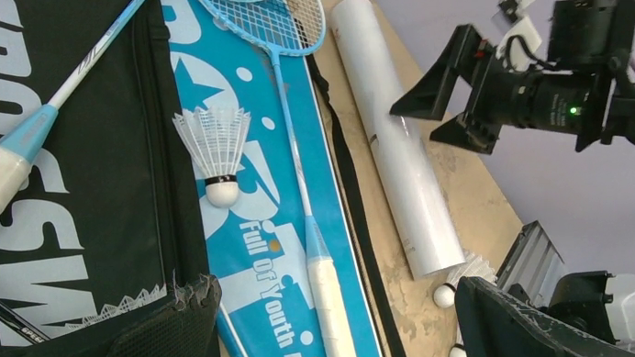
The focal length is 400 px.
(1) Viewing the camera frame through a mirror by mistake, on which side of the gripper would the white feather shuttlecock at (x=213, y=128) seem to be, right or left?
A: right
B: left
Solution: A: right
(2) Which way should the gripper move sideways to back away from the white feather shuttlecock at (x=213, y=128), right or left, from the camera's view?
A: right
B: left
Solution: A: right
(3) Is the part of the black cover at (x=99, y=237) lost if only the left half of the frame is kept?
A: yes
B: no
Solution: B: no
